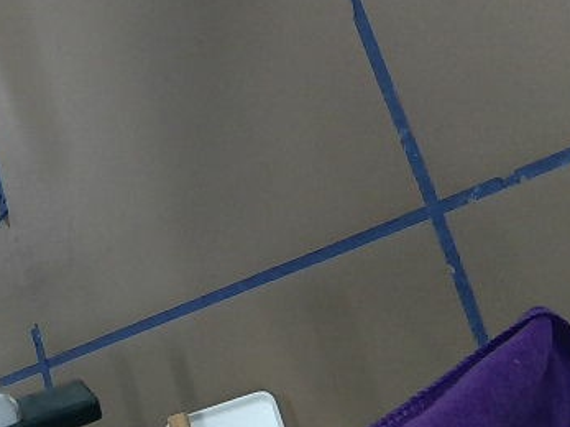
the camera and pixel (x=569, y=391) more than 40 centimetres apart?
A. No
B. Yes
A
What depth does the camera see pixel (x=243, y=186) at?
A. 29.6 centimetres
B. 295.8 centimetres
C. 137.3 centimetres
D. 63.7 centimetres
D
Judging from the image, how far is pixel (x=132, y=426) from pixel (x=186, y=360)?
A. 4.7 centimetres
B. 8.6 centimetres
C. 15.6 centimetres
B
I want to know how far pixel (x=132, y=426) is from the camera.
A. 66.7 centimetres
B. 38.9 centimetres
A
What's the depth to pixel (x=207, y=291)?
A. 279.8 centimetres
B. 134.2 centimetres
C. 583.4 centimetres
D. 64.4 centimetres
D
